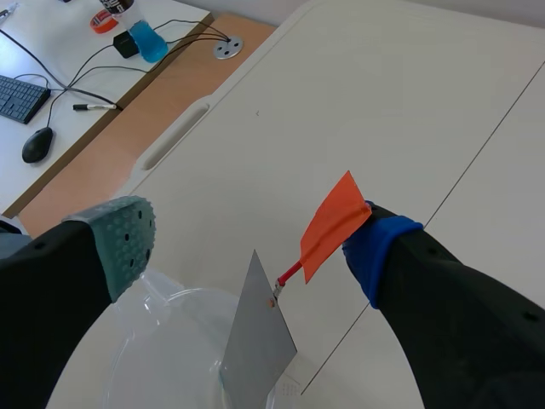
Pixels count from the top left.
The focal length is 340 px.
Suppose the image is mirrored top-to-bottom; is the mouse then positioned lower in it than the bottle at <140, 30>? no
In a y-up frame laid over the photo, is the y component of the offset vector from the bottle at <140, 30> toward the mouse negative or positive? negative
In which direction, right or left, would the keyboard at <21, 98> travel across the frame if it were taken away from the middle? left
If the column index for the bottle at <140, 30> were accidentally copied from the mouse, would it be too small or too large, with columns numbered left to right? too small
Is the bottle at <140, 30>'s center x pixel coordinate less than the mouse's? no
